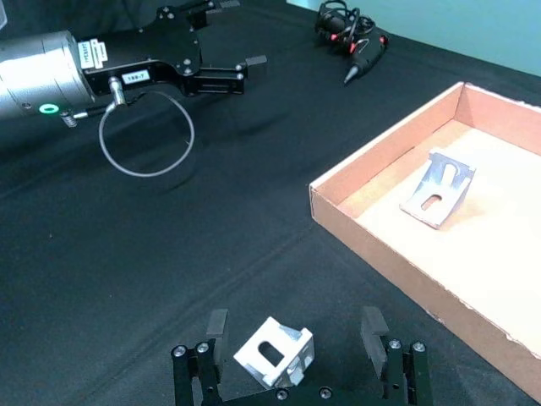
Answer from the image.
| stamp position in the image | No stamp in this image. |
| the silver angle iron located at (275, 353) or the surface at (442, 211) nearer camera | The silver angle iron located at (275, 353). |
| the surface at (366, 301) distance to camera | 9.1 in. |
